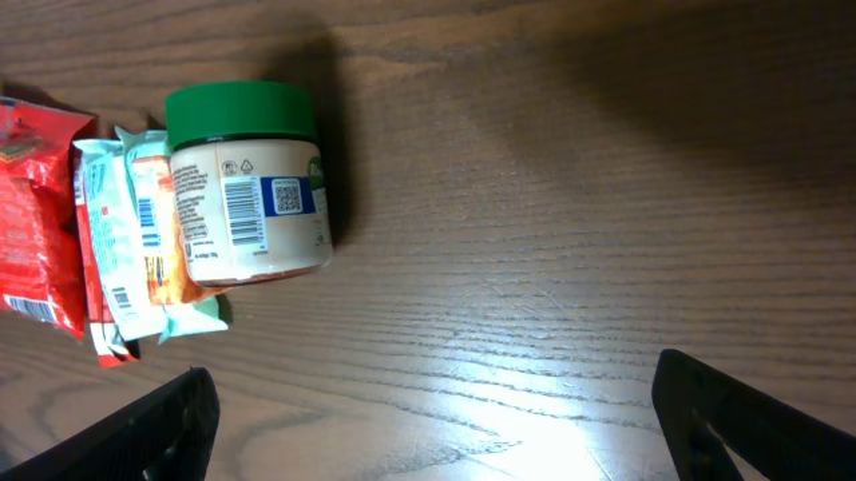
Q: hand lined up w/ the jar to within 5 centimetres? Return a boolean.
A: False
Q: Check whether the red snack packet at (43, 293) sits less than 50 centimetres away from the jaw tips. Return a boolean.
A: True
Q: Along the gripper's forward direction, how far do the fingertips have left to the jar?
A: Around 10.4 centimetres.
